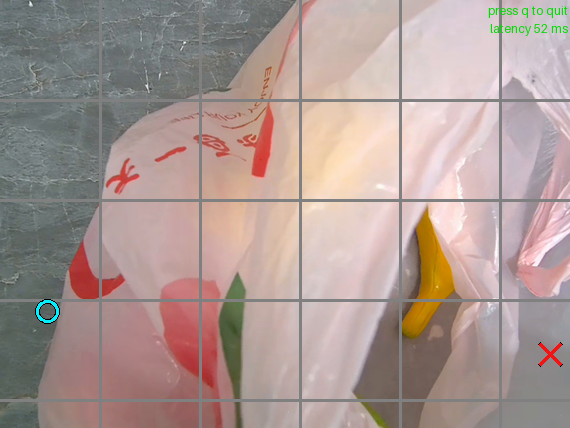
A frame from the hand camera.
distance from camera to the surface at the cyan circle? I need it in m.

0.180

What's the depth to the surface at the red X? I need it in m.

0.255

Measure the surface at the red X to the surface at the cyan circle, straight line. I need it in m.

0.320

